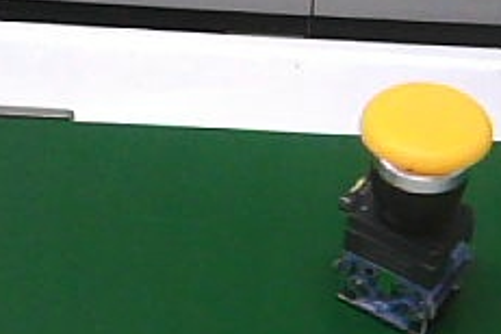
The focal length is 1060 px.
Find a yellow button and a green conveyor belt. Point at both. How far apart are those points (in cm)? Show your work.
Yellow button: pixel (426, 126), depth ≈ 31.3 cm
Green conveyor belt: pixel (20, 278), depth ≈ 34.1 cm
Gap in the image plane ≈ 13.4 cm
Depth gap = 34.1 − 31.3 = 2.8 cm
Straight-line distance = √(gap in the image plane² + depth gap²) = √(13.4² + 2.8²) = 13.7 cm
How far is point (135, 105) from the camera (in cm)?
51.9
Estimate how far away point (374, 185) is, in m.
0.323
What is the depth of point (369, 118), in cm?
31.7
